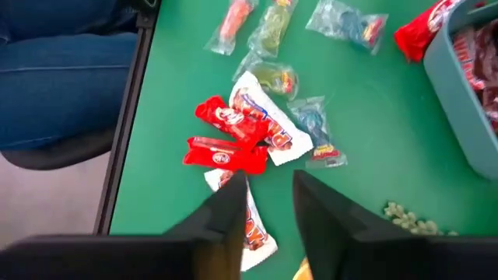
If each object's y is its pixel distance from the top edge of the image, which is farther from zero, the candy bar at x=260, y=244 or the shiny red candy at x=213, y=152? the candy bar
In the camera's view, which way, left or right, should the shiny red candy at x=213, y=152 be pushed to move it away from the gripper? left
